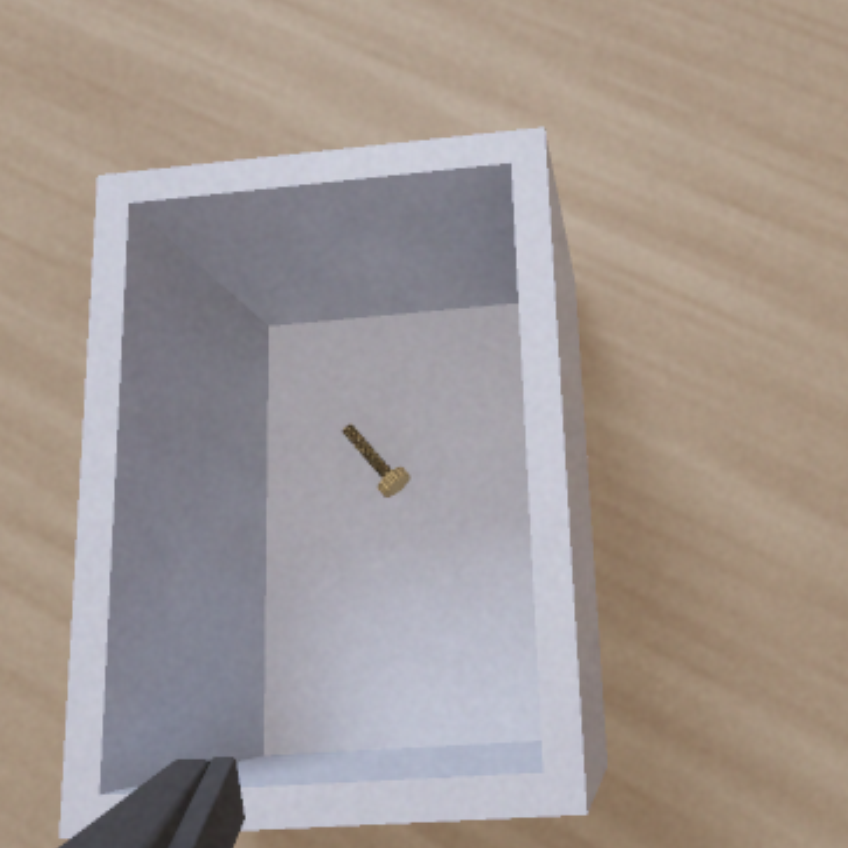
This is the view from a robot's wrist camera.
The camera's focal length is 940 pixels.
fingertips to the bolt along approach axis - 11.1 cm
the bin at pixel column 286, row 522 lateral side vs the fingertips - Left
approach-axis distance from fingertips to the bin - 11.1 cm
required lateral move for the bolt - Left
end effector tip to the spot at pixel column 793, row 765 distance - 10.9 cm
